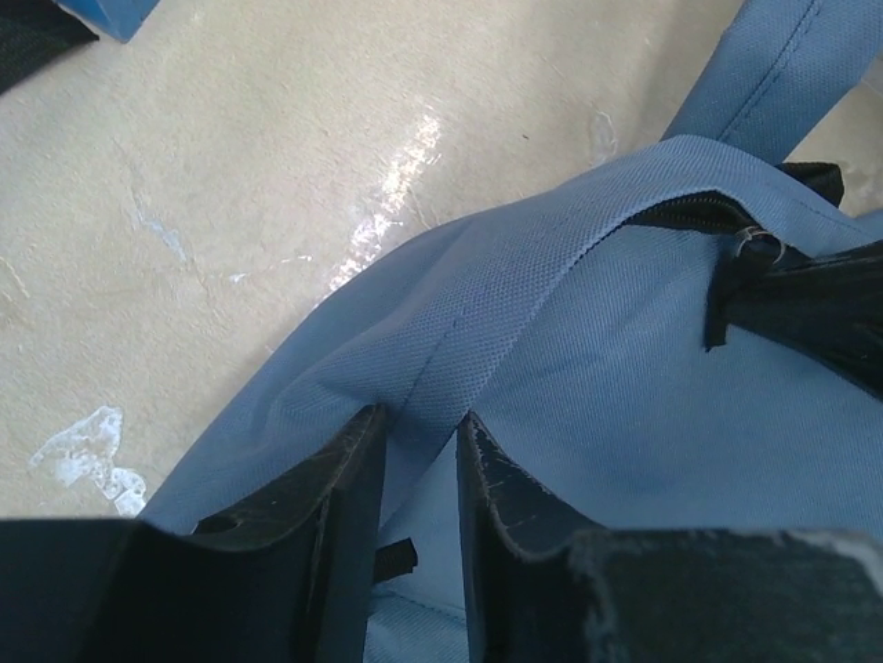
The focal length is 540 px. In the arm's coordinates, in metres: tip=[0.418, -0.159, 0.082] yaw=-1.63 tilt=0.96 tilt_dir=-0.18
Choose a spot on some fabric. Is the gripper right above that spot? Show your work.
Fabric: at (553, 365)
Going straight down, the gripper lands at: (420, 424)
Gap right in the picture ≈ 0.050 m
Gap up in the picture ≈ 0.018 m
Picture right, in the arm's axes = (cos(yaw), sin(yaw)) = (cos(-1.63), sin(-1.63)) = (-0.059, -0.998)
Picture up, in the arm's axes = (-sin(yaw), cos(yaw)) = (0.998, -0.059)
Move = gap right × picture right + gap up × picture up = 0.050 × (-0.059, -0.998) + 0.018 × (0.998, -0.059) = (0.015, -0.051) m
Goal = tip + move = (0.418, -0.159) + (0.015, -0.051) = (0.433, -0.210) m
Distance to move = √(0.015² + (-0.051)²) = 0.053 m
Lined up (within 0.02 m)? 0.053 ≥ 0.02, so no
